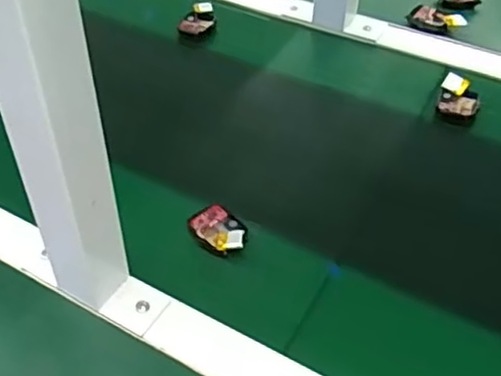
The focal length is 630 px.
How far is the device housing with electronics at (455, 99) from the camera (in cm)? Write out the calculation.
Edge pixels: (452, 71), (452, 120)
Real size ≈ 4.8 cm
Apparent size = 120 − 71 = 49 px
Depth = focal length × real size ÷ apparent size = 630 × 4.8 ÷ 49 = 61.7 cm
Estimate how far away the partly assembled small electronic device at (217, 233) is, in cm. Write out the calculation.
Edge pixels: (201, 210), (241, 250)
Real size ≈ 4.7 cm
Apparent size = √((241 − 201)² + (250 − 210)²) = 57 px
Depth = focal length × real size ÷ apparent size = 630 × 4.7 ÷ 57 = 51.9 cm
